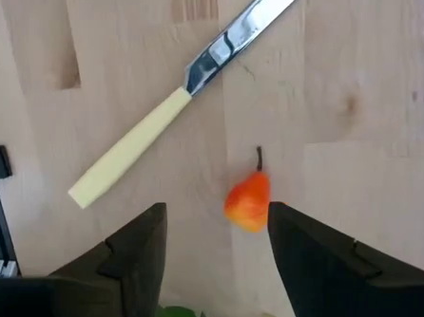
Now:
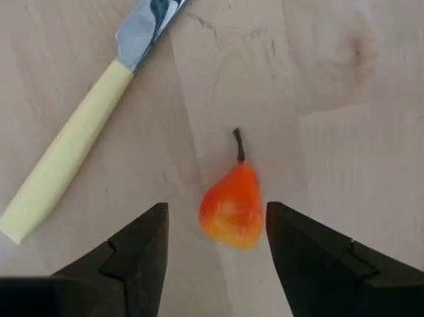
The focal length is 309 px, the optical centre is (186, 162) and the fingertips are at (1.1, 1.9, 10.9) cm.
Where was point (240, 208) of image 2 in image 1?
[254, 202]
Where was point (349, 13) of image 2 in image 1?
[349, 80]
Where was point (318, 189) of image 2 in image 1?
[312, 196]
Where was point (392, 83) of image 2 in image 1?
[373, 130]
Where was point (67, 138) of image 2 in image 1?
[135, 137]
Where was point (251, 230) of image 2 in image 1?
[261, 218]
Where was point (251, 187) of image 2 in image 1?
[264, 188]
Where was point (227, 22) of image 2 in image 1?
[264, 72]
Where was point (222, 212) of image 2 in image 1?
[242, 204]
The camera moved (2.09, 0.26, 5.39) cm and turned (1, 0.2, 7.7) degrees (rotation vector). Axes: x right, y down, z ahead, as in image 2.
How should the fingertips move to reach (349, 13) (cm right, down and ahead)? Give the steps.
Match in image 1: (349, 80)
Lens distortion: small
Corrected for the turn = (349, 80) rotated by (-1, -0.2, -7.7) degrees = (335, 65)
Parallax in y = 65 - 13 = 52 px
Pixels from centre = 65 - 162 = -97 px
Depth = (focal length · move down - pixels from centre · move ahead) / parallax = (309 · 0.26 - (-97) · 5.39) / 52 = (80.34 - (-522.83)) / 52 = 603.17 / 52 = 11.6 cm
Right of the camera = (x - centre x) · depth / focal length = (349 - 186) · 11.6 / 309 = 6.1 cm
Down from the camera = (y - centre y) · depth / focal length = (13 - 162) · 11.6 / 309 = -5.6 cm
Offset = (right, down, depth) - fingertips = (6.1, -5.6, 11.6) - (1.1, 1.9, 10.9) = (5.0, -7.5, 0.7) cm
Between the fingers? no
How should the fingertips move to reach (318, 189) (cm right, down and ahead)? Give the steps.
Match in image 1: (312, 196)
Lens distortion: small
Corrected for the turn = (312, 196) rotated by (-1, -0.2, -7.7) degrees = (315, 184)
Parallax in y = 184 - 189 = -5 px, too small to triangulate
Depth by eye ≈ 14.0 cm
Right of the camera = (x - centre x) · depth / focal length = (318 - 186) · 14.0 / 309 = 6.0 cm
Down from the camera = (y - centre y) · depth / focal length = (189 - 162) · 14.0 / 309 = 1.2 cm
Offset = (right, down, depth) - fingertips = (6.0, 1.2, 14.0) - (1.1, 1.9, 10.9) = (4.9, -0.7, 3.1) cm
Between the fingers? no
